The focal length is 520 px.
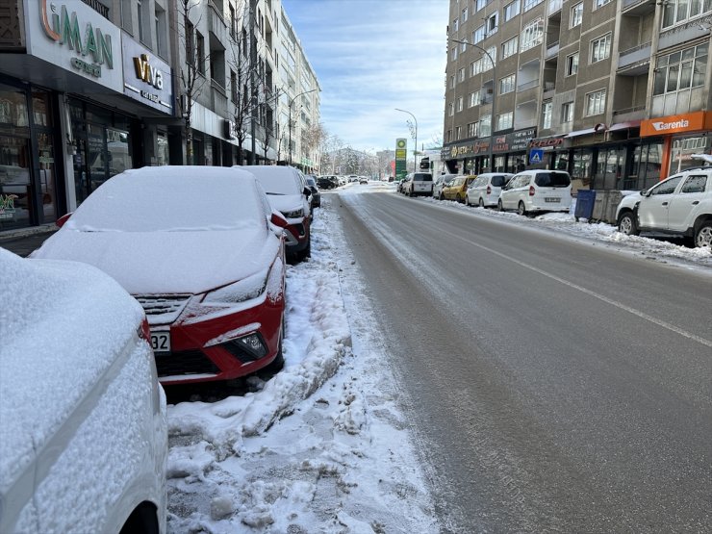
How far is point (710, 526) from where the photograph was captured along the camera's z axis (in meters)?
2.54

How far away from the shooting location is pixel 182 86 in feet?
67.4

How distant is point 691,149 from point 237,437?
91.6 ft

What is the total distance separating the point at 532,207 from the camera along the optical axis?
2109 cm

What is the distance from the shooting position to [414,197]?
132 feet

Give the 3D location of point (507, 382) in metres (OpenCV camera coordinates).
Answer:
(1.25, 0.95, 4.30)

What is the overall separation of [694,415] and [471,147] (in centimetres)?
5356

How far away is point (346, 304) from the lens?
6.73 meters

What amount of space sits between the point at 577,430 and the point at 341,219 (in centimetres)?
1610

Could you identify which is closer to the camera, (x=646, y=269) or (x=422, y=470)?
(x=422, y=470)

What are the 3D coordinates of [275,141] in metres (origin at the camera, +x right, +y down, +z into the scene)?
(-8.38, -13.05, 54.50)

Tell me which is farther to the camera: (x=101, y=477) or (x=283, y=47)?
(x=283, y=47)

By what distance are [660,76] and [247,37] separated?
2454 centimetres

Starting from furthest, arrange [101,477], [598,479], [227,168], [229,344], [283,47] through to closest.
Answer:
[283,47], [227,168], [229,344], [598,479], [101,477]

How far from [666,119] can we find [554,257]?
18.8m

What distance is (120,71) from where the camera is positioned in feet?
46.5

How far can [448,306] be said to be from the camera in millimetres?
6711

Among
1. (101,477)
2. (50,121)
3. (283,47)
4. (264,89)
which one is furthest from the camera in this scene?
(283,47)

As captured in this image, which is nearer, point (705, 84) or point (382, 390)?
point (382, 390)

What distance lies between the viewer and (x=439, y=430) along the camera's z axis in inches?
137

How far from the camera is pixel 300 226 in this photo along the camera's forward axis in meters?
9.21

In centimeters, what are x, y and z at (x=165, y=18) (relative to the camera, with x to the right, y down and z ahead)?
(-708, -921, 1938)

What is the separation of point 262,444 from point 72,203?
13064mm
